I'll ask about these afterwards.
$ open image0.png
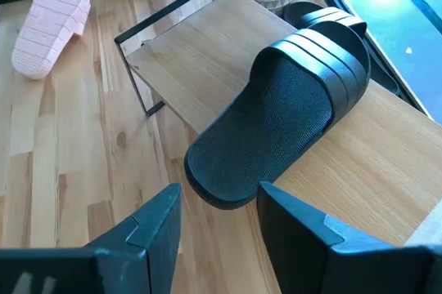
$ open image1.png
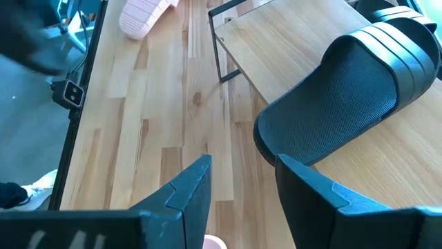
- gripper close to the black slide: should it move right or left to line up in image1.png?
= right
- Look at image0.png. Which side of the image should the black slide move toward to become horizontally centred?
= left
